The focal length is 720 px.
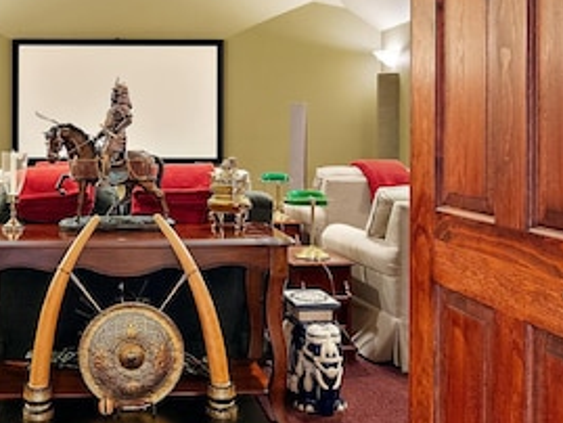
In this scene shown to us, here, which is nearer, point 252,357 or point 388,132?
point 252,357

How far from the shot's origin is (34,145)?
7.25 metres

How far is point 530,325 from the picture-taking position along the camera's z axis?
5.12ft

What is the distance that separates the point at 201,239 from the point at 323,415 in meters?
0.99

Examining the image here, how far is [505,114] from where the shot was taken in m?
1.58

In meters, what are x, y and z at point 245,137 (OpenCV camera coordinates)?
(-0.39, -0.80, 7.83)

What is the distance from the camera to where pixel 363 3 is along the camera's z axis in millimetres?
7201

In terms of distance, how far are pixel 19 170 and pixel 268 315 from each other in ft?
5.05

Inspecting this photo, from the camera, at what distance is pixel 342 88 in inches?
316

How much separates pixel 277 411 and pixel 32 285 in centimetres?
112

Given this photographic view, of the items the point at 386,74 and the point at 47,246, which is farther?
the point at 386,74

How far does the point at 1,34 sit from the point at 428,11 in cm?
636

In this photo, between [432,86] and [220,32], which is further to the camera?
[220,32]

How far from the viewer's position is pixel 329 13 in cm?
772

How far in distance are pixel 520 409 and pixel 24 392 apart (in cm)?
180

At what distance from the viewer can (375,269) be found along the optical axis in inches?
156

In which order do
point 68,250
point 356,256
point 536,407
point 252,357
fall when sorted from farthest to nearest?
point 356,256
point 252,357
point 68,250
point 536,407

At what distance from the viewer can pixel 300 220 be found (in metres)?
4.91

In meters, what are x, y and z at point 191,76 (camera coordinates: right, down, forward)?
(-0.96, -1.45, 7.61)

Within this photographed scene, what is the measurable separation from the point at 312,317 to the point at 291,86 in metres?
4.96

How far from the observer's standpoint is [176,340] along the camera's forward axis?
268 cm

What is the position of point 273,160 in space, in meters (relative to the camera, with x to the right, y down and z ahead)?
(-0.11, -0.55, 7.85)

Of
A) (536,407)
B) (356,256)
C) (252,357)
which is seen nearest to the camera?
(536,407)
